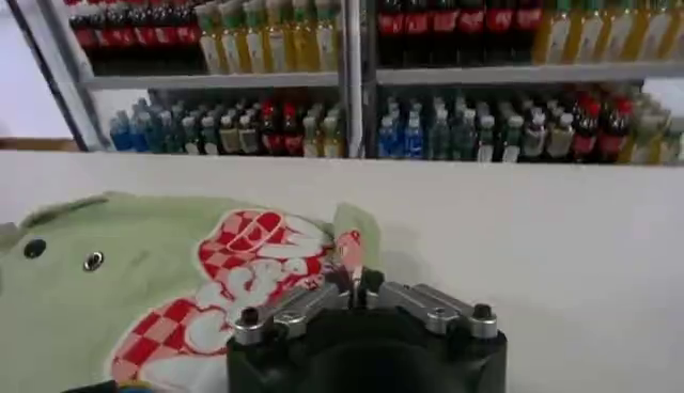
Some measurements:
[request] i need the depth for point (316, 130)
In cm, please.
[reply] 116
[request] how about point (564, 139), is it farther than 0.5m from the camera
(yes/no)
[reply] Yes
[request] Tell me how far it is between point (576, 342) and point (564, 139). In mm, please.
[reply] 1011
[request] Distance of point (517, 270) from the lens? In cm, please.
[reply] 25
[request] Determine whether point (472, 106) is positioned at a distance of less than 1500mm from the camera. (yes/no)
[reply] Yes
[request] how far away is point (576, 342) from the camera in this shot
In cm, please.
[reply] 20
